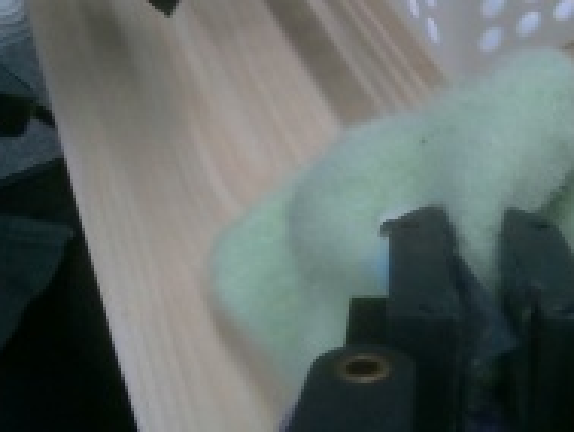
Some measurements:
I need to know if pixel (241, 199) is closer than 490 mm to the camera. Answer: yep
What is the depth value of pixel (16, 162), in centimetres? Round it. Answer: 120 cm
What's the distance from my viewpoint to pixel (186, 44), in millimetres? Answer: 278 mm
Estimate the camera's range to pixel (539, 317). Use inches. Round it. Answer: 3 in
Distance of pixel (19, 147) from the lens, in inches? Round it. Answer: 48 in
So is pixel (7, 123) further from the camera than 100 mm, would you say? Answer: yep
